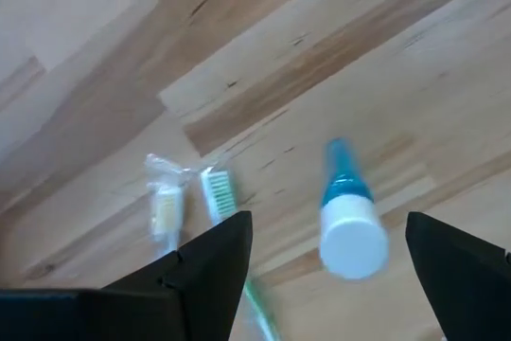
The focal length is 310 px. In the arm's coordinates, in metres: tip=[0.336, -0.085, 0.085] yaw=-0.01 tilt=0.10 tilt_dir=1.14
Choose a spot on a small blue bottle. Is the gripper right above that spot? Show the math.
Small blue bottle: at (347, 213)
Spot straight below the gripper: (328, 226)
Offset right in the image ≈ 0.006 m
Offset up in the image ≈ 0.008 m
Image right, in the arm's axes = (cos(yaw), sin(yaw)) = (cos(-0.01), sin(-0.01)) = (1.000, -0.010)
Image up, in the arm's axes = (-sin(yaw), cos(yaw)) = (0.010, 1.000)
Move = offset right * image right + offset up * image up = 0.006 * (1.000, -0.010) + 0.008 * (0.010, 1.000) = (0.006, 0.008) m
Target = tip + move = (0.336, -0.085) + (0.006, 0.008) = (0.342, -0.077) m
Length of the move = sqrt(0.006^2 + 0.008^2) = 0.010 m
Lined up (within 0.02 m)? 0.010 < 0.02, so yes
